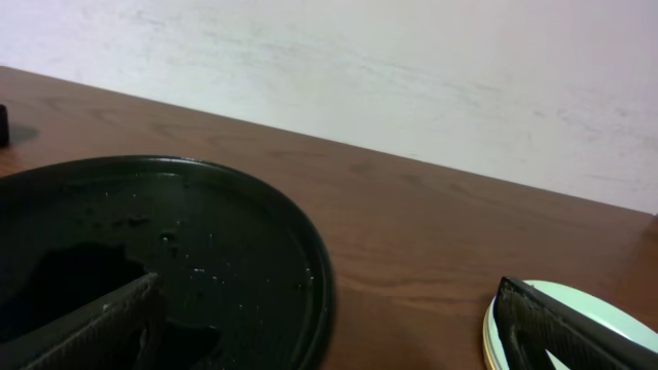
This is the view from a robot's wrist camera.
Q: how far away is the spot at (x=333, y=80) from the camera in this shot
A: About 58.9 centimetres.
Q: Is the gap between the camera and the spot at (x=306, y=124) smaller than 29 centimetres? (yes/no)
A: No.
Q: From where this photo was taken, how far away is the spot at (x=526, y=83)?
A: About 54.3 centimetres.
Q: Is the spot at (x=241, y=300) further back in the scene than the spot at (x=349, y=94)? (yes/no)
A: No.
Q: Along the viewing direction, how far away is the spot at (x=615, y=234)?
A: About 52.3 centimetres.
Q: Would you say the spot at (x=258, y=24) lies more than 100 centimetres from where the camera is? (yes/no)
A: No.
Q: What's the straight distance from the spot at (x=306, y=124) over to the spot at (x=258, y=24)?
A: About 19.1 centimetres.
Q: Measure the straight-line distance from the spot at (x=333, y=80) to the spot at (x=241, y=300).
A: About 42.1 centimetres.
